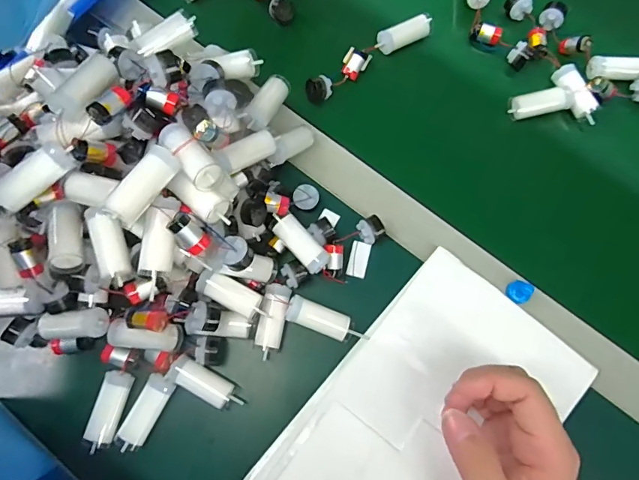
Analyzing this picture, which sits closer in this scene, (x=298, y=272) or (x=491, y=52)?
(x=298, y=272)

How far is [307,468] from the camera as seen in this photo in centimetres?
33.2

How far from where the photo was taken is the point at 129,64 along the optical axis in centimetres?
32.0

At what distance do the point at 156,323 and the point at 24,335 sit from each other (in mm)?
114

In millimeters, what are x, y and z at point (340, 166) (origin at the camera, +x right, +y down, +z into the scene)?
(18, -64, 394)

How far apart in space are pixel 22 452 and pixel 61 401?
0.154ft

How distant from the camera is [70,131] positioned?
286 mm

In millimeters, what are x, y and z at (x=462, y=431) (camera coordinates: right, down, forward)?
(81, 109, 255)

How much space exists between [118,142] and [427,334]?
0.895 feet

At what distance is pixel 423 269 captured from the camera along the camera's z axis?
366mm

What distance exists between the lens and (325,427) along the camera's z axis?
0.339m

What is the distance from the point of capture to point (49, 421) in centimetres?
34.7

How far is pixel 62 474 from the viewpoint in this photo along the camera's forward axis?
32.9 cm

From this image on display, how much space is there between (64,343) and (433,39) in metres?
0.423

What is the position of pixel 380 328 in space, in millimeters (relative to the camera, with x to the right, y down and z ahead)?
(49, 70, 357)

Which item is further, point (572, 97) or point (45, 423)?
point (572, 97)

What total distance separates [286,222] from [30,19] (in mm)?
208

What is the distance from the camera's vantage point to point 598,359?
0.370 m

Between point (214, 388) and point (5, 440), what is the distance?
0.465ft

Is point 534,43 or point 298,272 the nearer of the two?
point 298,272

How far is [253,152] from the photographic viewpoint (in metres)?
0.334
